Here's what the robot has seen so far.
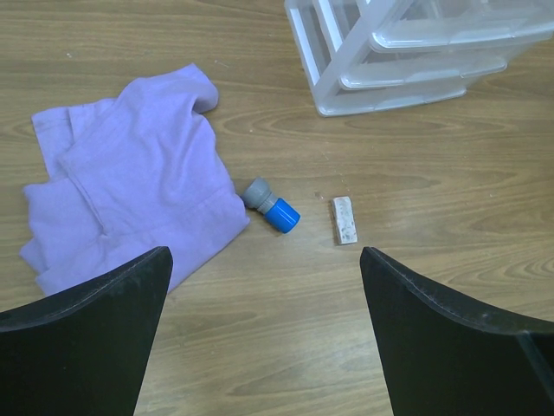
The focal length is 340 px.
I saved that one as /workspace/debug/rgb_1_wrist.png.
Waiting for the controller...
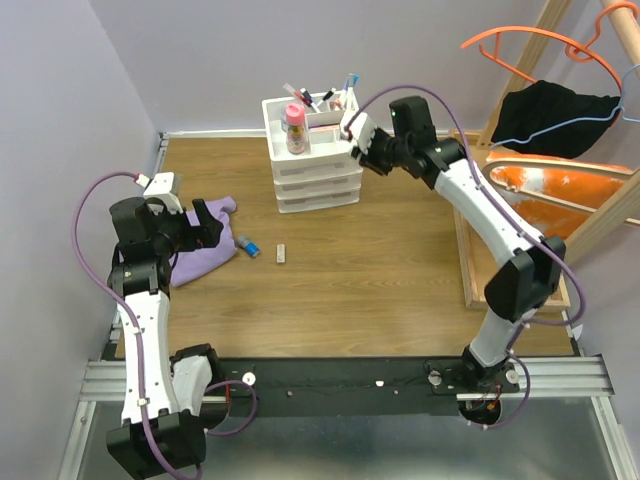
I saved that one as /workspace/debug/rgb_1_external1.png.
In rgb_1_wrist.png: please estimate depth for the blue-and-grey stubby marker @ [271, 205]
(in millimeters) 357mm
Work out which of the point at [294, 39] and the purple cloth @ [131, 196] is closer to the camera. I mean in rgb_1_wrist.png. the purple cloth @ [131, 196]
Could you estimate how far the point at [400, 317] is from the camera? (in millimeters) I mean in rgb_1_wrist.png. 103mm
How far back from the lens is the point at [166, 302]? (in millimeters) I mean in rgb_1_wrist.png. 338mm
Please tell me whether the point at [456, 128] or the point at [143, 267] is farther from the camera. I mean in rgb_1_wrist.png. the point at [456, 128]
